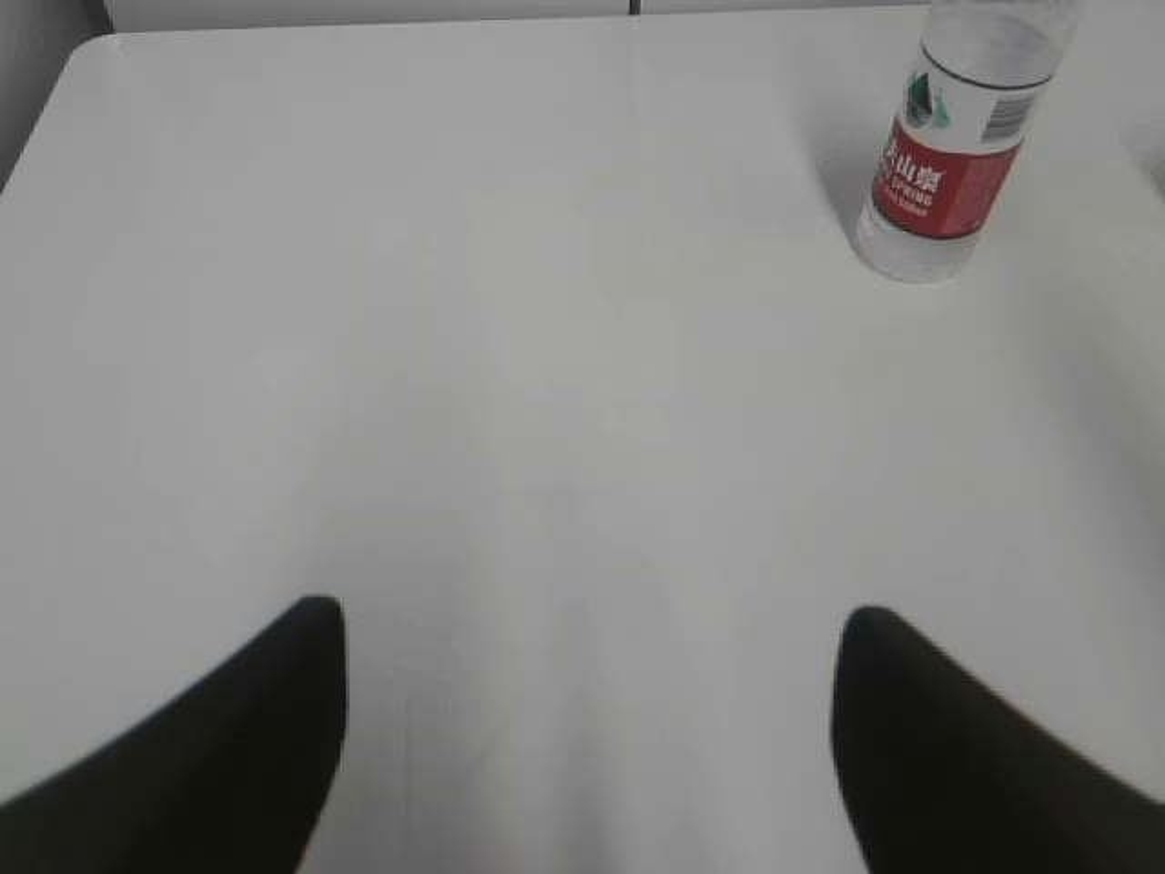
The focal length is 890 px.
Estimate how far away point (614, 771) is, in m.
0.321
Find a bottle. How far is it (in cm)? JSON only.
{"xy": [989, 59], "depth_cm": 37.2}
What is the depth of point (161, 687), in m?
0.339
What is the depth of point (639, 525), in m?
0.384
